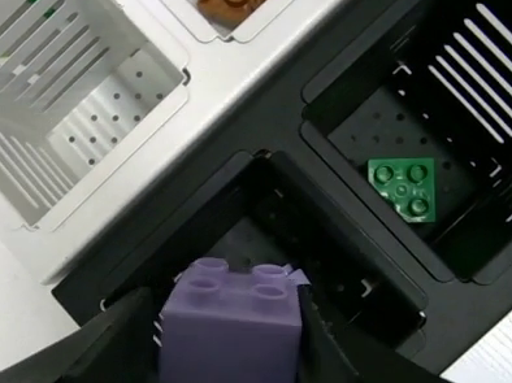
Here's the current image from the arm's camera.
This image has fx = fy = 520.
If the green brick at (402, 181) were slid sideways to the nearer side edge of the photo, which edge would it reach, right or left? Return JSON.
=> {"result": "right"}
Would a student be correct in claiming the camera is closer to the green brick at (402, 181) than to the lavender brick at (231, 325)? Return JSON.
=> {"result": "no"}
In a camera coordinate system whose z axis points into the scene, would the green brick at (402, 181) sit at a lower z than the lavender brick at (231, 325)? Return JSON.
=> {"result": "no"}
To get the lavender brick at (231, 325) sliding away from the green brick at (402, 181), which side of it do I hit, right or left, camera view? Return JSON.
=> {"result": "right"}
